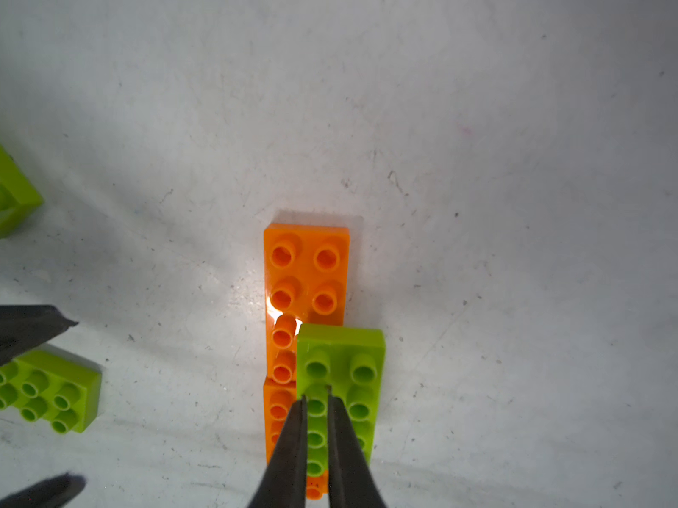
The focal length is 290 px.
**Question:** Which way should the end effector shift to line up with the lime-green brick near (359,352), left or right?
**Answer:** right

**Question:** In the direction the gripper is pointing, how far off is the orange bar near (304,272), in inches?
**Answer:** 1.2 inches

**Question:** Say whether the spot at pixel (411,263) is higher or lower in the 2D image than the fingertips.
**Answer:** higher

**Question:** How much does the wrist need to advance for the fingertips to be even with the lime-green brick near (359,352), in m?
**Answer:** 0.014 metres

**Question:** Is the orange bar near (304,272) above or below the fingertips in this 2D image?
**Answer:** above

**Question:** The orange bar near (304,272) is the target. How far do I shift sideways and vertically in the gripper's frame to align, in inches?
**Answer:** 0.2 inches left, 1.3 inches up

